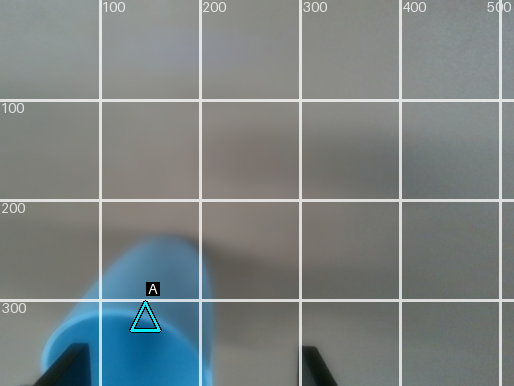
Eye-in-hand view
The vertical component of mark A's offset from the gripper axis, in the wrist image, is 23 millimeters up.
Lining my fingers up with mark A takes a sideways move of 20 millimeters left.
